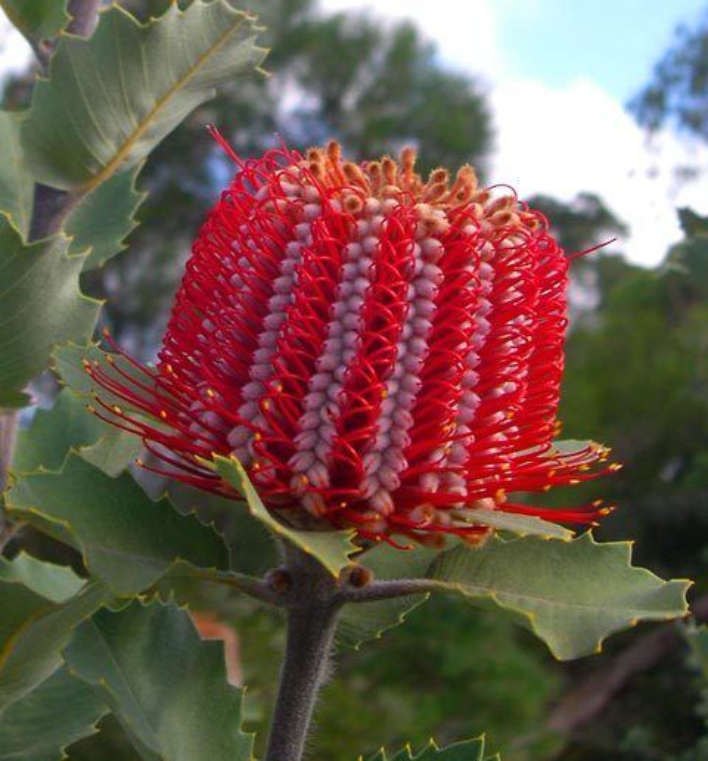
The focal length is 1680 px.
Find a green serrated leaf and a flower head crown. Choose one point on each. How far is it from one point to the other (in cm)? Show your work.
Green serrated leaf: pixel (561, 589), depth ≈ 31.8 cm
Flower head crown: pixel (363, 347), depth ≈ 33.3 cm
Offset in the image plane ≈ 5.9 cm
Depth offset = 33.3 - 31.8 = 1.5 cm
Distance = √(offset in the image plane² + depth offset²) = √(5.9² + 1.5²) = 6.1 cm
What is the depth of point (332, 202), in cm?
34.2
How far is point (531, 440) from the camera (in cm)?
35.7
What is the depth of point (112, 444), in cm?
39.6
